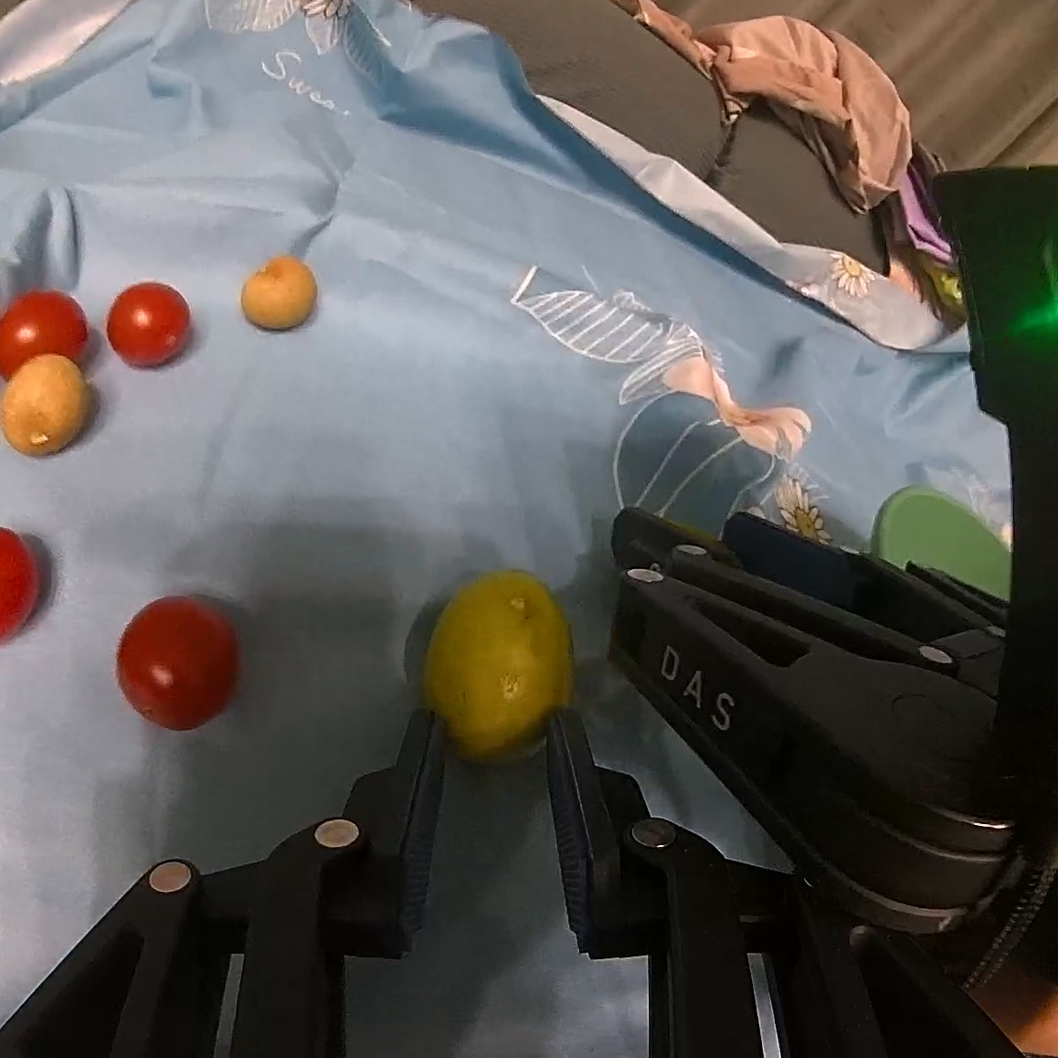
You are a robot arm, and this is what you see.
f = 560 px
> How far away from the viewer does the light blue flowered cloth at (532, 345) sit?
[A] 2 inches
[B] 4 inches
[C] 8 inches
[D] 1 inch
C
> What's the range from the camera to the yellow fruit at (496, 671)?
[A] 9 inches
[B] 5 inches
B
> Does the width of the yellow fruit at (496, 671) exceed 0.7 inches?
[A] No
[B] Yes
B
